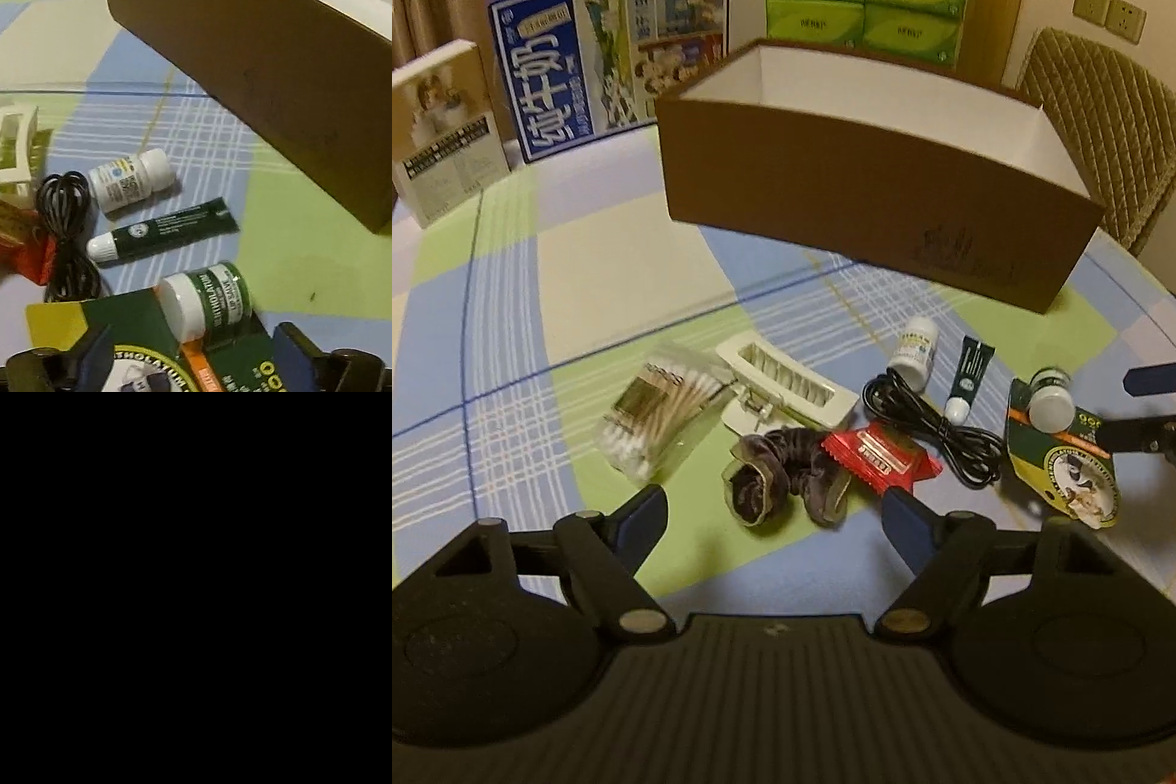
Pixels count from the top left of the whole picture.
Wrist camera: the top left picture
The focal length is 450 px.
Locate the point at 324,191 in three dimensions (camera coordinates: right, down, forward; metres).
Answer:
(0.080, -0.004, 0.279)

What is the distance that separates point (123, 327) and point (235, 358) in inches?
2.17

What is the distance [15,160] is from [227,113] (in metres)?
0.156

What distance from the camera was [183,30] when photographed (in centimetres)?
33.0

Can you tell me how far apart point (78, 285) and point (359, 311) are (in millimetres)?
146

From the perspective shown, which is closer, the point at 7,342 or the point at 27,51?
the point at 7,342

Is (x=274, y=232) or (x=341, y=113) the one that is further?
(x=274, y=232)

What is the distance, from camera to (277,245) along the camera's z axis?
10.08 inches

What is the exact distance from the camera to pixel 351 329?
218 millimetres

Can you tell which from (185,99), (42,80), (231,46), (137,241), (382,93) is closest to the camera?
(382,93)

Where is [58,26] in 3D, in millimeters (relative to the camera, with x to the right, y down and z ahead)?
(-144, -181, 451)

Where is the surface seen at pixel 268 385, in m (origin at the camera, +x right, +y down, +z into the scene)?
(0.034, 0.087, 0.199)

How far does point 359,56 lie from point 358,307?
126 millimetres

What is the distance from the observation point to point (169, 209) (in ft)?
0.921

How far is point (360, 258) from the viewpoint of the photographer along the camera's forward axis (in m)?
0.245

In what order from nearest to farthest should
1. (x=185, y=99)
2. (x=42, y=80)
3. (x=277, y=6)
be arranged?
(x=277, y=6) → (x=185, y=99) → (x=42, y=80)

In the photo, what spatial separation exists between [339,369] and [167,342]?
12.9 cm

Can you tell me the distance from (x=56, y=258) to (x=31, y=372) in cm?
16.3

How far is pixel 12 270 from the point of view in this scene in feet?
0.841

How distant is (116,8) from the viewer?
42.2cm

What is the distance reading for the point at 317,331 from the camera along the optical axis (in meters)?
0.219

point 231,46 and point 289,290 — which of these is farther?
point 231,46

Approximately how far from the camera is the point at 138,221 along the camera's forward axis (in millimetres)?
276
